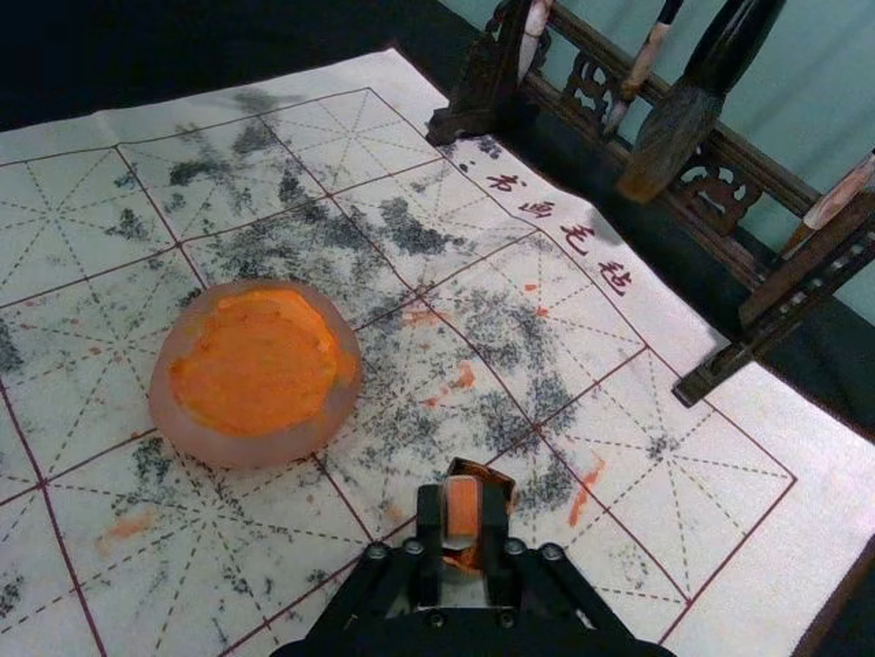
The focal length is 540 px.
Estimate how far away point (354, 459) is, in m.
0.248
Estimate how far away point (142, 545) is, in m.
0.212
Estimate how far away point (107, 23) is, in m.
0.423
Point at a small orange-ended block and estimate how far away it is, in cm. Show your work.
Location: (460, 489)
Edge pixels: (462, 477), (462, 539)
Size in pixels = 539 - 477 = 62 px
Actual size ≈ 1.7 cm
Distance from the camera = focal length · actual size / size in pixels = 540 · 1.7 / 62 = 14.8 cm
